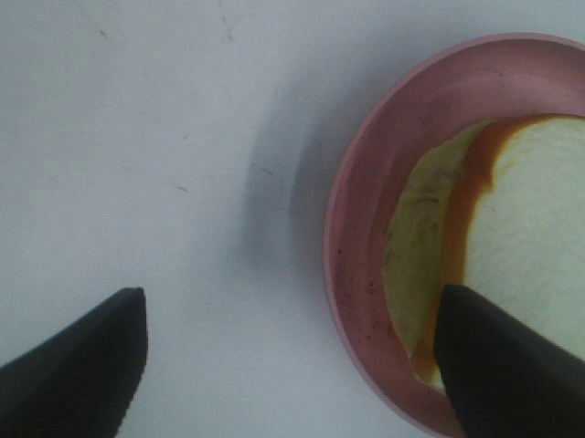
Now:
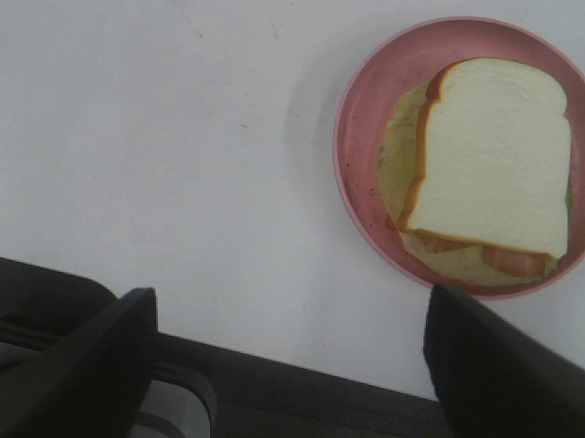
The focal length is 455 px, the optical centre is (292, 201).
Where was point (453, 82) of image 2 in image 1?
[513, 160]
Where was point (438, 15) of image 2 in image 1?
[480, 14]
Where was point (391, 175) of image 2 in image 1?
[403, 276]
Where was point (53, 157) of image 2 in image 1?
out of view
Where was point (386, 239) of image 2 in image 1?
[386, 354]
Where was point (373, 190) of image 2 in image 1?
[372, 285]
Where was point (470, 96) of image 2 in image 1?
[536, 180]
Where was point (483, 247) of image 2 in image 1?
hidden
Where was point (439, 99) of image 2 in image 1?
[490, 187]
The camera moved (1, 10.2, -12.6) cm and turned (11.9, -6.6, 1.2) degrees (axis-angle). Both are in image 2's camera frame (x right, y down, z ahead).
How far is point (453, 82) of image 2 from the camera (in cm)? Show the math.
Same point in image 1: (513, 160)
Lens distortion: small
Without the rotation = (513, 160) rotated by (-11.9, 6.6, -1.2) degrees = (583, 250)
Disparity in y = 250 - 82 = 168 px
Pixels from centre = 250 - 201 = 49 px
Depth = (focal length * move down - pixels from centre * move ahead) / disparity = (455 * 10.2 - 49 * (-12.6)) / 168 = (4641 - (-617.4)) / 168 = 5258.4 / 168 = 31.3 cm
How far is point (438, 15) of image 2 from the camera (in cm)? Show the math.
Same point in image 1: (480, 14)
Lens distortion: small
Without the rotation = (480, 14) rotated by (-11.9, 6.6, -1.2) degrees = (527, 106)
Disparity in y = 106 - 15 = 91 px
Pixels from centre = 106 - 201 = -95 px
Depth = (focal length * move down - pixels from centre * move ahead) / disparity = (455 * 10.2 - (-95) * (-12.6)) / 91 = (4641 - 1197) / 91 = 3444 / 91 = 37.8 cm
